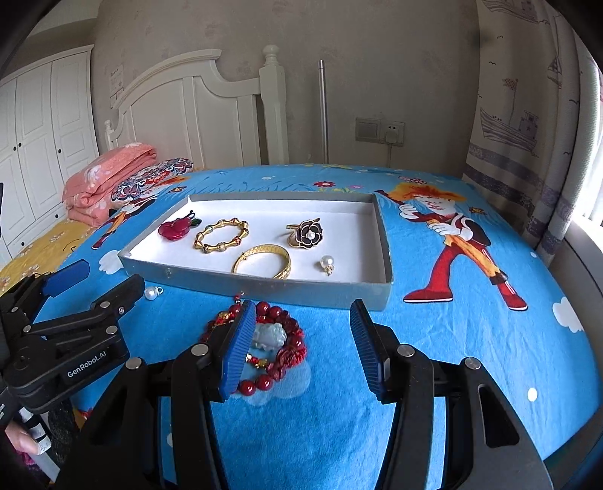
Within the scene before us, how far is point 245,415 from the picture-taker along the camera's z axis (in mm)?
118

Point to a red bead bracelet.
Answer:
[275, 339]

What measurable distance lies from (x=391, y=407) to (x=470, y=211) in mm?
361

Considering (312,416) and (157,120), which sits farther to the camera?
(157,120)

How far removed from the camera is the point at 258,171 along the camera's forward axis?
51.4 centimetres

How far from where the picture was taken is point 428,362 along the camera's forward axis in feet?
0.212

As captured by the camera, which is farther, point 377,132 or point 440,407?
point 377,132

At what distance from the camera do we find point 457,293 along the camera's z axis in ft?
0.616

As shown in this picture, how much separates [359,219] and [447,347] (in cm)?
20.0

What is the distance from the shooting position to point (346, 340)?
16.4 cm

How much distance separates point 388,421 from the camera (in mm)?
108

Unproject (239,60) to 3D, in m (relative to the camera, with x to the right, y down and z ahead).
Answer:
(-0.269, -0.797, 0.718)

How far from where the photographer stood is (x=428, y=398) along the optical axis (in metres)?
0.050

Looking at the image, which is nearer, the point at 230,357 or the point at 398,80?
the point at 230,357

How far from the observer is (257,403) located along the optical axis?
0.125 m

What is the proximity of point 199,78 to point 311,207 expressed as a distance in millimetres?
963

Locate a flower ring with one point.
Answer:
(309, 234)

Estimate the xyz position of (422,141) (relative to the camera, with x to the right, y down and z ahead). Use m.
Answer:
(0.424, -0.383, 0.686)

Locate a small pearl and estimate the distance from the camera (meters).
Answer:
(326, 263), 0.220 meters

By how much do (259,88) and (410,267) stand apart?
0.849 metres
